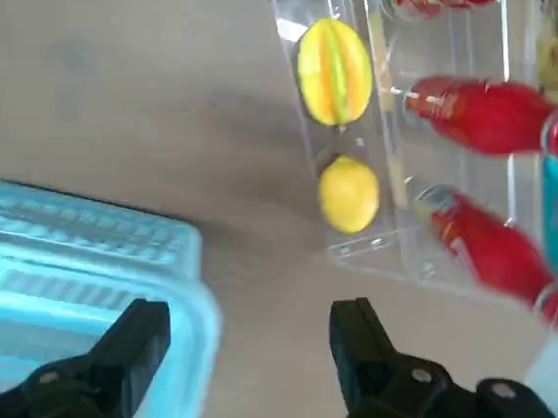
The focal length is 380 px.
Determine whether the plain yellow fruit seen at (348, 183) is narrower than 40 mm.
No.
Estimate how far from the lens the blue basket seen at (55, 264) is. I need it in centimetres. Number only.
26.9
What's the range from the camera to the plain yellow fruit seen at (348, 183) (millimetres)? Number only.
399
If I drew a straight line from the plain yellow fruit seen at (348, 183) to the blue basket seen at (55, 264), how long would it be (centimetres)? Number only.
27.4
